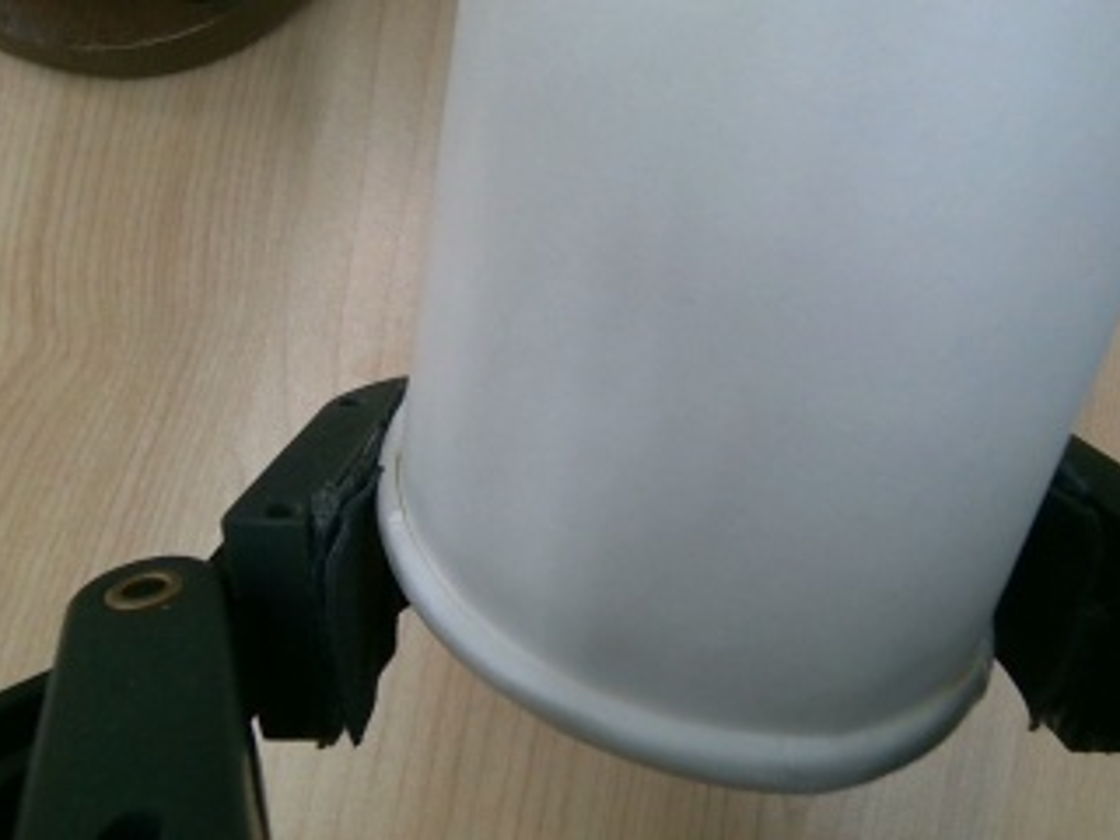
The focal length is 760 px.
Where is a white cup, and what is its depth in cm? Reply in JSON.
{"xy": [799, 204], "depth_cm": 5.1}
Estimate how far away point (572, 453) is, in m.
0.063
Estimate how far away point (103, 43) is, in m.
0.152
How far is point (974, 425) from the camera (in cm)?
5.9
